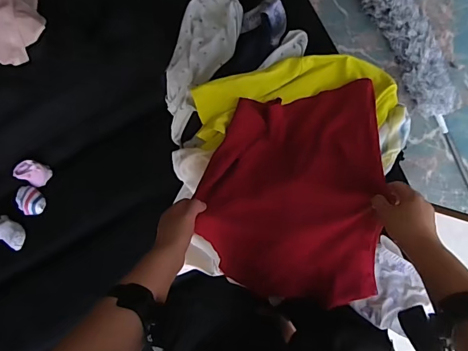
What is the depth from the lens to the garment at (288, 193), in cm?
65.9
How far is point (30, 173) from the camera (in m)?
1.034
